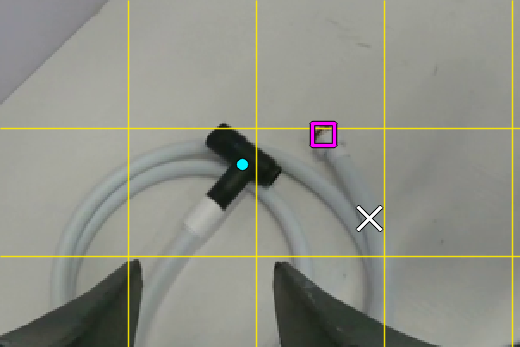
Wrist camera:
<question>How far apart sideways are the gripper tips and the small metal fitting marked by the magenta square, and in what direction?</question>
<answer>0.096 m right</answer>
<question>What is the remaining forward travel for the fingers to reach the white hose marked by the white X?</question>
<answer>approximately 0.120 m</answer>
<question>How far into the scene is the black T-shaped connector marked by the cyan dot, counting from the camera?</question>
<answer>approximately 0.323 m</answer>
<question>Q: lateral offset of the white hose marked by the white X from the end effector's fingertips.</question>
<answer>0.125 m right</answer>
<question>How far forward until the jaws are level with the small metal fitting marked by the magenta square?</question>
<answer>approximately 0.190 m</answer>
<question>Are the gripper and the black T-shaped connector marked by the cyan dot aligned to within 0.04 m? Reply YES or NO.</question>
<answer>NO</answer>
